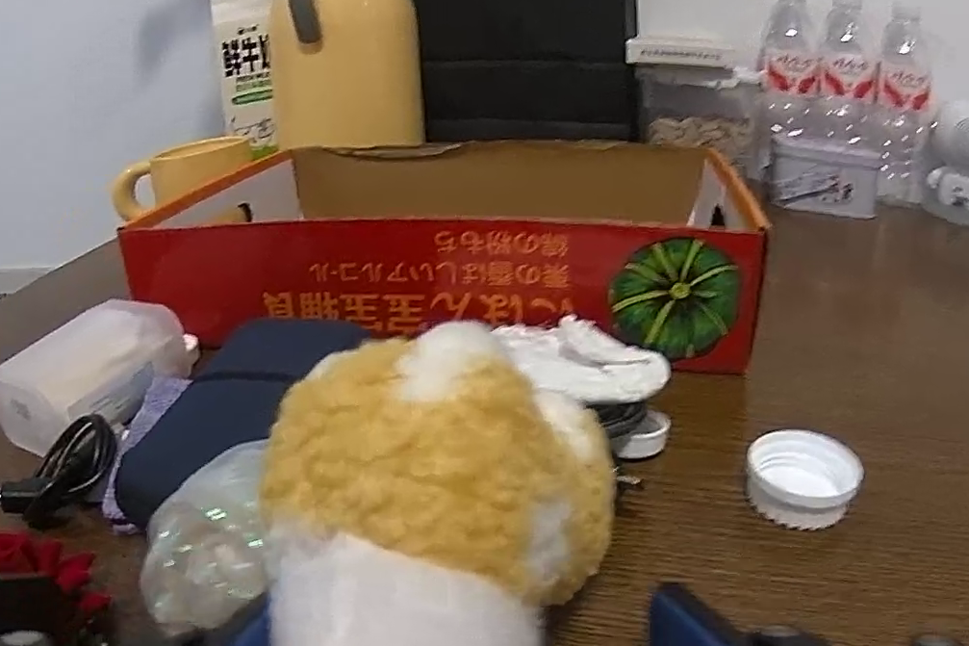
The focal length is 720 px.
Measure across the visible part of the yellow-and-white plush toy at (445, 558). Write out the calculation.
Actual size ≈ 6.0 cm
Endpoints: (275, 567), (604, 551)
Size in the image = √((604 - 275)² + (567 - 551)²) = 329 px
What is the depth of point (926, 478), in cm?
24.4
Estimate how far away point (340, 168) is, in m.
0.53
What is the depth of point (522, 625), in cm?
11.2
